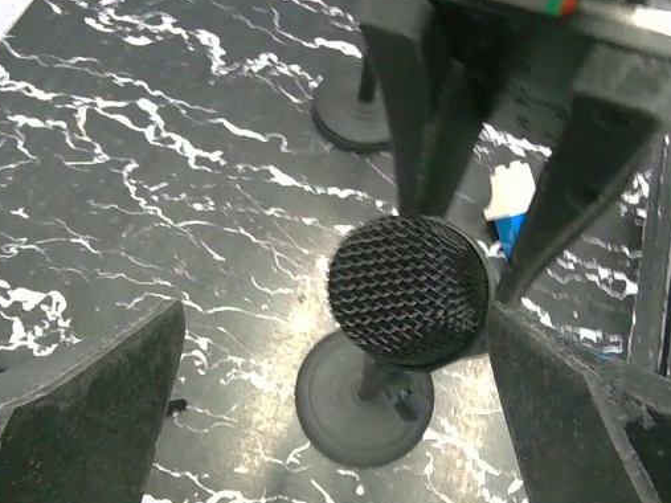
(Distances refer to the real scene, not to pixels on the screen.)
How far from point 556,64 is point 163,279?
0.398 m

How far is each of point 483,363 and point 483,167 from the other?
0.656ft

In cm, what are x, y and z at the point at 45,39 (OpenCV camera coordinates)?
(-31.5, -23.1, 56.1)

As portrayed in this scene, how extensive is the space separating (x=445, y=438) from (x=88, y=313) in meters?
0.324

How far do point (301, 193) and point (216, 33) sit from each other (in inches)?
8.74

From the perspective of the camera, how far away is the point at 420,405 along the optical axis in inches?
16.83

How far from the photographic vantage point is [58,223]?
1.579ft

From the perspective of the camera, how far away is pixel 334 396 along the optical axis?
1.400ft

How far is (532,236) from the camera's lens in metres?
0.167

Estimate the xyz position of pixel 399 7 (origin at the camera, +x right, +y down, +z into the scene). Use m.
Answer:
(0.017, -0.065, 0.137)

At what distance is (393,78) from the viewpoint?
0.157m

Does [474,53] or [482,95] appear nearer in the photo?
[474,53]

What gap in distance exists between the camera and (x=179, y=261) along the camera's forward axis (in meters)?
0.473

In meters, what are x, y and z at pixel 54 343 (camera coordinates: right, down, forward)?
(-0.239, 0.078, 0.440)

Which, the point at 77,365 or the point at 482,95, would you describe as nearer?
the point at 77,365

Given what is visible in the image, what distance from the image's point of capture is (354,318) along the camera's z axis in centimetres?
14.3

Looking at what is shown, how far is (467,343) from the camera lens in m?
0.145

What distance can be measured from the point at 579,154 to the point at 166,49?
53.0 cm

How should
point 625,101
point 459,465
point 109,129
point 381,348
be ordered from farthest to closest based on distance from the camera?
1. point 109,129
2. point 459,465
3. point 381,348
4. point 625,101

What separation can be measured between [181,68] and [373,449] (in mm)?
429

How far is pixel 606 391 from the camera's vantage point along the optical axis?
0.085m

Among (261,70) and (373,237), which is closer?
(373,237)

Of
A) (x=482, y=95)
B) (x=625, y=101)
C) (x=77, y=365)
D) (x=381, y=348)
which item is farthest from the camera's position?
(x=482, y=95)
